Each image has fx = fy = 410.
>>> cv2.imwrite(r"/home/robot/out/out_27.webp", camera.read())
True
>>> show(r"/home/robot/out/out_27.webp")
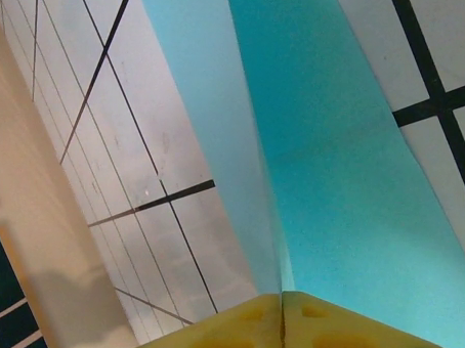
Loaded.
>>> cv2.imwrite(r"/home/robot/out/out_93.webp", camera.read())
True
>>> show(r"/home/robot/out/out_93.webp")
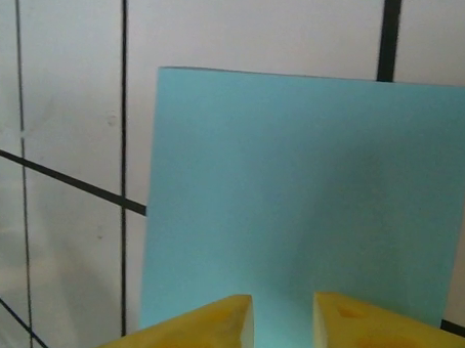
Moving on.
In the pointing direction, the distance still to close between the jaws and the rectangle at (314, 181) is 1.5 cm.
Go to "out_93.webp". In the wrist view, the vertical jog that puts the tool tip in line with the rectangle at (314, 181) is 2.7 cm up.
